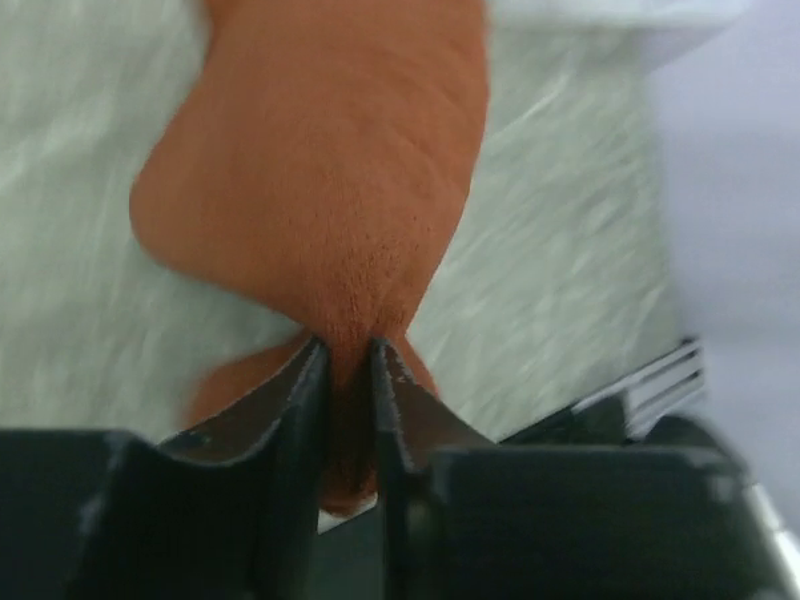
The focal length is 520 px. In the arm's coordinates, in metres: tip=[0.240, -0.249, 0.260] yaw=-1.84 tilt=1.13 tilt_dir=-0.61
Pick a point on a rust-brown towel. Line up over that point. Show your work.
Rust-brown towel: at (304, 184)
Going straight down, the gripper lands at: (347, 346)
Offset right in the picture ≈ 0.017 m (as if seen from straight overhead; perspective puts the point's pixel left of the landing spot)
Offset up in the picture ≈ 0.069 m
Picture right, in the arm's axes = (cos(yaw), sin(yaw)) = (cos(-1.84), sin(-1.84)) = (-0.266, -0.964)
Picture up, in the arm's axes = (-sin(yaw), cos(yaw)) = (0.964, -0.266)
Move = offset right · picture right + offset up · picture up = 0.017 · (-0.266, -0.964) + 0.069 · (0.964, -0.266) = (0.062, -0.035) m
New position = tip + move = (0.240, -0.249) + (0.062, -0.035) = (0.302, -0.284) m
Distance to move = √(0.062² + (-0.035)²) = 0.071 m
Lined up already (within 0.02 m)? 0.071 ≥ 0.02, so no
